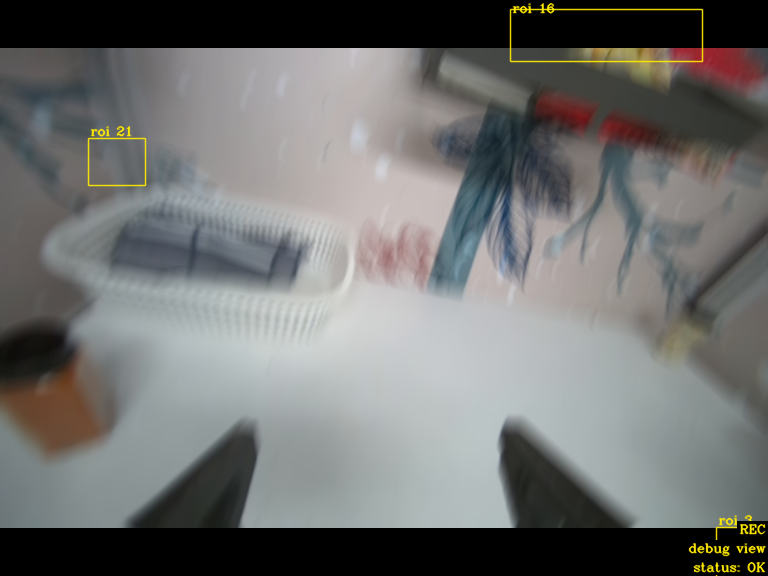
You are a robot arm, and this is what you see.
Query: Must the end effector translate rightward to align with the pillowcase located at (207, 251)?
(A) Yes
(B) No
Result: B
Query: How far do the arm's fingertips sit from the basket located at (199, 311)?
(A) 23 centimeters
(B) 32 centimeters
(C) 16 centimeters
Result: B
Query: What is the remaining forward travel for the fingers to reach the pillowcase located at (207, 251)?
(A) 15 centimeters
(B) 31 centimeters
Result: B
